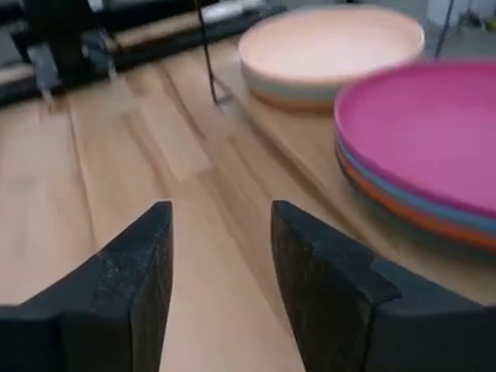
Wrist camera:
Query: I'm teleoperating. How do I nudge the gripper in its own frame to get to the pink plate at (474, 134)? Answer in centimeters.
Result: 21.3 centimetres right, 5.1 centimetres down and 21.1 centimetres forward.
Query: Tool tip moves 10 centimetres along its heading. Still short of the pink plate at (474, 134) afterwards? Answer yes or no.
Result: Yes.
